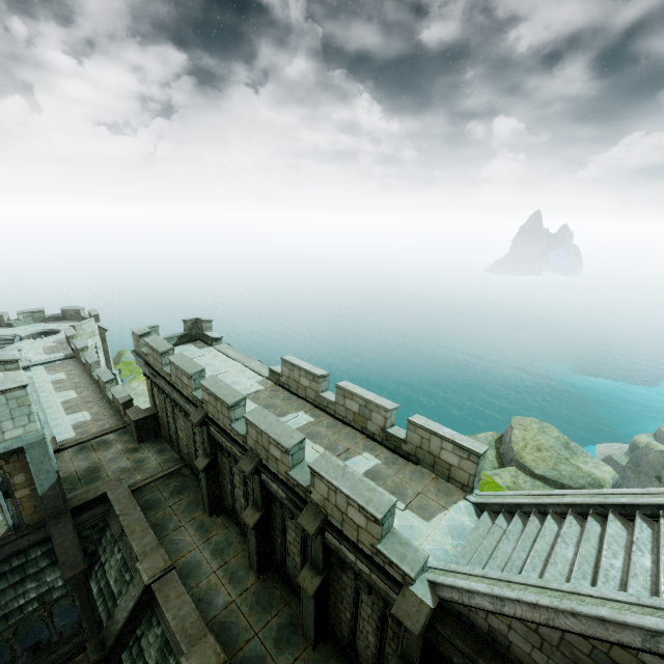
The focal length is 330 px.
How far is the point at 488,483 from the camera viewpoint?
33.6 ft

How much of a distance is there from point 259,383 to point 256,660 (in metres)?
8.97

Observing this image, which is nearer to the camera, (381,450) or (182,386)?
(381,450)

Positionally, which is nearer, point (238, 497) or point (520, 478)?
point (238, 497)

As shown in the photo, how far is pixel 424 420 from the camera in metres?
10.2

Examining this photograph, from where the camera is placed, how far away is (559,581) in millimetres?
5703

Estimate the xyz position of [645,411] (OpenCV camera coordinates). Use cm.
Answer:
(5501, 1391, 5819)

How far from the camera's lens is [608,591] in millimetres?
4930

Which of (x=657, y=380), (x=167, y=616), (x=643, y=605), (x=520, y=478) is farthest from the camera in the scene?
(x=657, y=380)

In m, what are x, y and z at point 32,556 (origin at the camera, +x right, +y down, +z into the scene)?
(-11.09, 8.32, 12.30)

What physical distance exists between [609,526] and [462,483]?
3.47 m

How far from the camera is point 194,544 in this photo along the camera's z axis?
12594mm

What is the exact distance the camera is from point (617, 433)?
54.6 meters

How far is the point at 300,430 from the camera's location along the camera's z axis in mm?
11797

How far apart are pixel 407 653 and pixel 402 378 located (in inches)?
2731

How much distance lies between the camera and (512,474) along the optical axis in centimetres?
1577

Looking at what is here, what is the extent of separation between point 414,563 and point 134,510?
11.7 metres

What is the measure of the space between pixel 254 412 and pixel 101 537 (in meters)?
9.75

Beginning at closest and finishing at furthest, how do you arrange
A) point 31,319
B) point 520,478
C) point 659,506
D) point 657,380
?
1. point 659,506
2. point 520,478
3. point 31,319
4. point 657,380

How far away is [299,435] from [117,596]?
9.53m

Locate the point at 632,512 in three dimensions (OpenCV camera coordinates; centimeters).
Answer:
(581, 348, 643)

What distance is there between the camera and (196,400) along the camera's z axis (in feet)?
42.4
